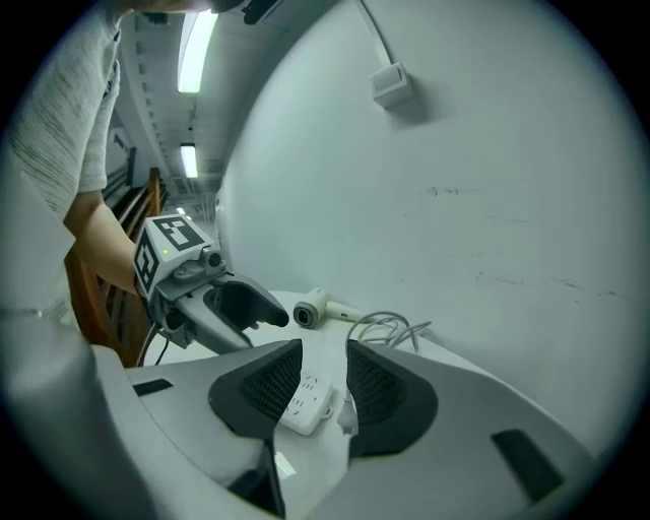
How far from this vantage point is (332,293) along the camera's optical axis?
1.712ft

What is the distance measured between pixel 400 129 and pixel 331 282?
47.1 cm

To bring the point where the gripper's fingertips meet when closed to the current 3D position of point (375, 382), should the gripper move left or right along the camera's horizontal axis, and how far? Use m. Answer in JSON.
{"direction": "right", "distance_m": 0.035}

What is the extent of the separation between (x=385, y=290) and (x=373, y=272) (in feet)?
0.18

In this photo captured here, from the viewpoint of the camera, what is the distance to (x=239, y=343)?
0.11 metres

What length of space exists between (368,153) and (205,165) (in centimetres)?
328.9

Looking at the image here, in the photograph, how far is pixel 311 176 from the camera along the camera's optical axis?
504 millimetres

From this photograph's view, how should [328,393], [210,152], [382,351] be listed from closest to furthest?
[382,351], [328,393], [210,152]

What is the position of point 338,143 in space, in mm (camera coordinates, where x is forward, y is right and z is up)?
(387, 39, 342)

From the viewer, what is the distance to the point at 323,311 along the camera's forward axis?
0.40m

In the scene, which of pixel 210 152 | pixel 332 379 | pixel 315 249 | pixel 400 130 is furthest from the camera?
pixel 210 152

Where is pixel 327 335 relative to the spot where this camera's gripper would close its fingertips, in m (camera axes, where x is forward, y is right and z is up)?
(0.235, 0.012, -0.127)

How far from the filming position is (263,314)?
0.667ft

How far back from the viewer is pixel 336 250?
47.4cm

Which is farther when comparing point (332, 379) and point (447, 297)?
point (447, 297)

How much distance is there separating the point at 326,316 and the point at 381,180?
14.74 inches

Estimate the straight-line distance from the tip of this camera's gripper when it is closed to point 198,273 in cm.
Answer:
14.4

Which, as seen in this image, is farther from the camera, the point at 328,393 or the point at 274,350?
the point at 328,393

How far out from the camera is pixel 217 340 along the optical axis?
104 millimetres

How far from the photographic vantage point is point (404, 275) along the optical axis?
32.4cm

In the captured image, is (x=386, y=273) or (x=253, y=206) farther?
(x=253, y=206)

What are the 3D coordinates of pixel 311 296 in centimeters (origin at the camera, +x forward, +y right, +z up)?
(40.5, -3.9, -9.8)

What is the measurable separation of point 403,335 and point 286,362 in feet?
1.06

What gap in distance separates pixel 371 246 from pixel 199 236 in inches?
13.85

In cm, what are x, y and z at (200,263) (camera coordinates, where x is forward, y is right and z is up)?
(14.9, -14.5, -0.4)

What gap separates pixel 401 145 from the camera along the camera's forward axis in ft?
0.87

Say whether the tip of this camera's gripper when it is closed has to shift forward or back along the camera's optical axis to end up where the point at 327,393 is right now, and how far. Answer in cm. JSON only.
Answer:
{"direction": "forward", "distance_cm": 7.2}
